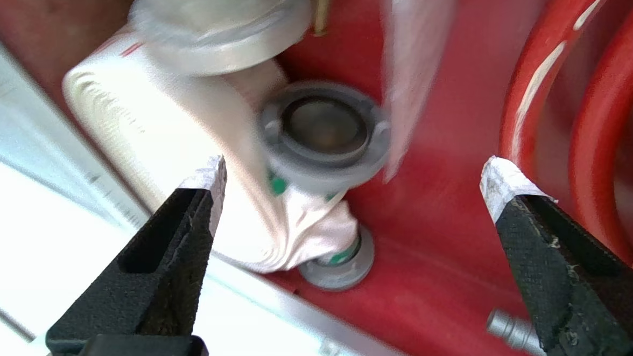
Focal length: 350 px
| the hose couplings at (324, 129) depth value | 29cm |
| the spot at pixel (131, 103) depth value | 25cm |
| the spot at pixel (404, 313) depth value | 44cm |
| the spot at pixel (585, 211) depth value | 21cm |
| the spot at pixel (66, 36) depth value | 29cm |
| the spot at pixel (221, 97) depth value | 26cm |
